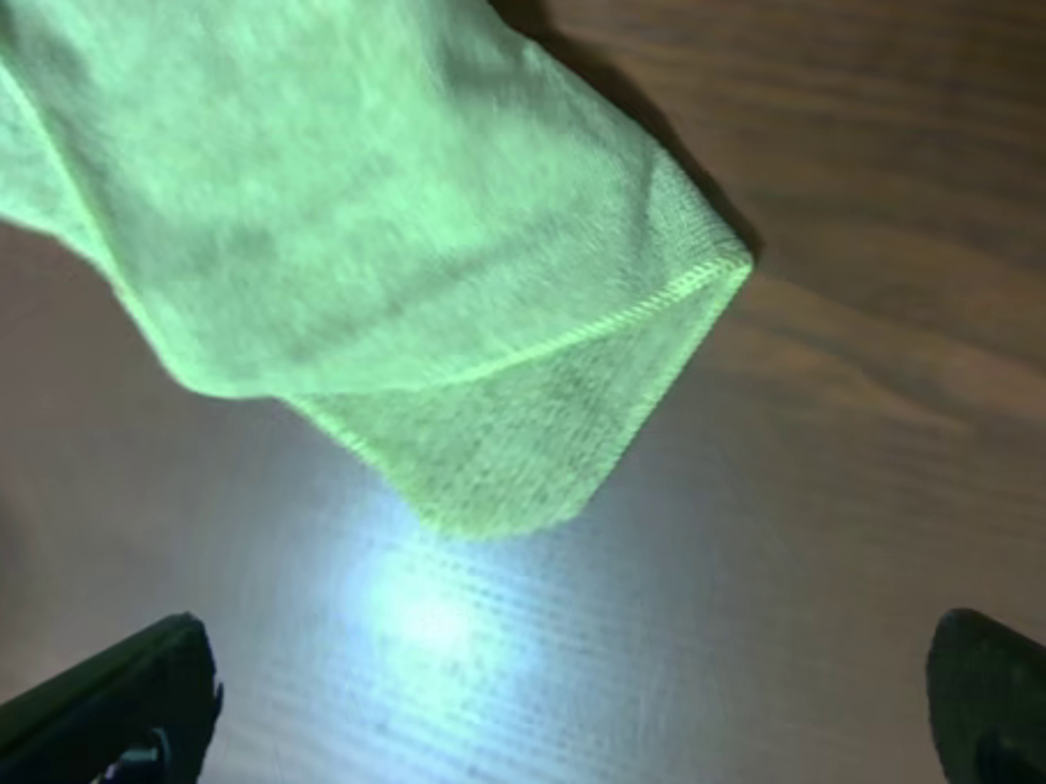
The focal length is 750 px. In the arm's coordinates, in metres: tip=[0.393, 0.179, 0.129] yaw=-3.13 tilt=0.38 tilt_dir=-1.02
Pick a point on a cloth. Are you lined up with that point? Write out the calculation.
Cloth: at (406, 247)
Where the gripper would land: (653, 467)
Gap right in the image ≈ -0.078 m
Gap up in the image ≈ 0.068 m
Image right, in the arm's axes = (cos(yaw), sin(yaw)) = (cos(-3.13), sin(-3.13)) = (-1.000, -0.012)
Image up, in the arm's axes = (-sin(yaw), cos(yaw)) = (0.012, -1.000)
Move = gap right · image right + gap up · image up = -0.078 · (-1.000, -0.012) + 0.068 · (0.012, -1.000) = (0.079, -0.067) m
Target = tip + move = (0.393, 0.179) + (0.079, -0.067) = (0.472, 0.112) m
Distance to move = √(0.079² + (-0.067)²) = 0.104 m
Lined up (within 0.02 m)? 0.104 ≥ 0.02, so no
